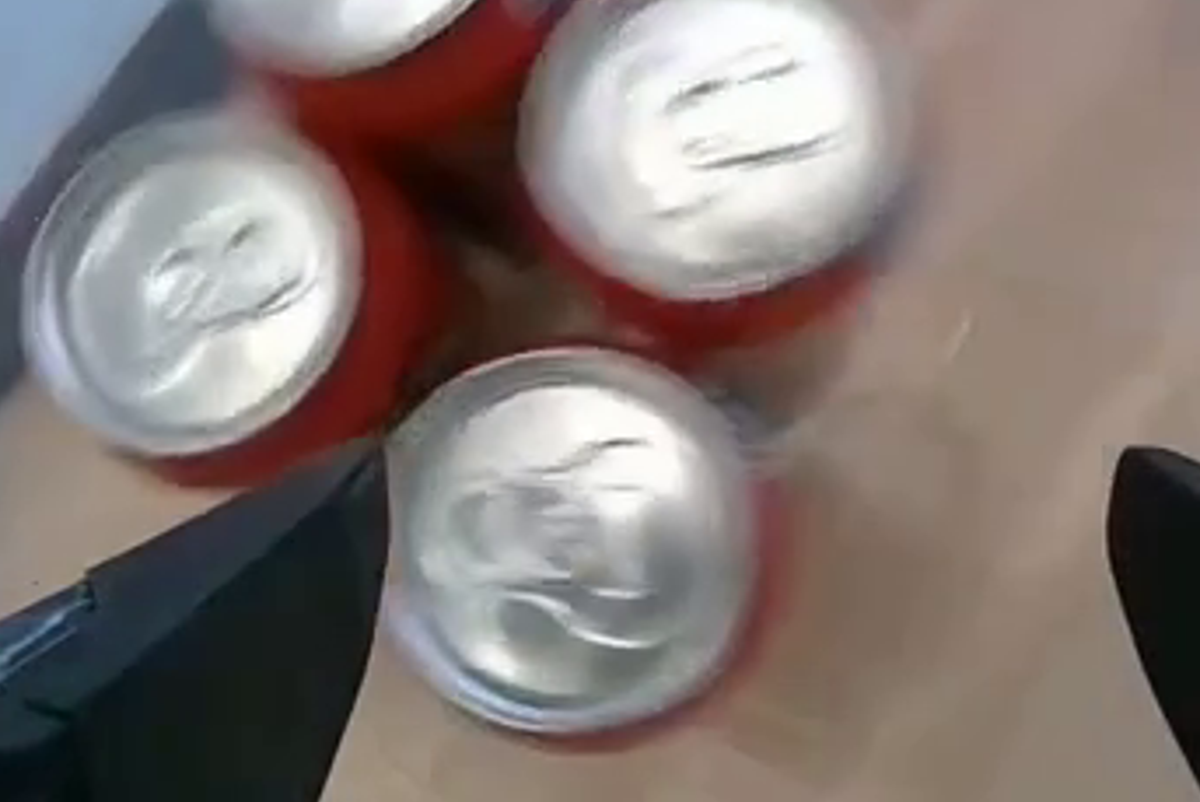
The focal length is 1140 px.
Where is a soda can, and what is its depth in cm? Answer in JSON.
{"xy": [711, 113], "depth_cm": 16.9}
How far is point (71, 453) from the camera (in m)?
0.302
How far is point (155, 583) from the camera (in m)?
0.075
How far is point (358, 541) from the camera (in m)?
0.098
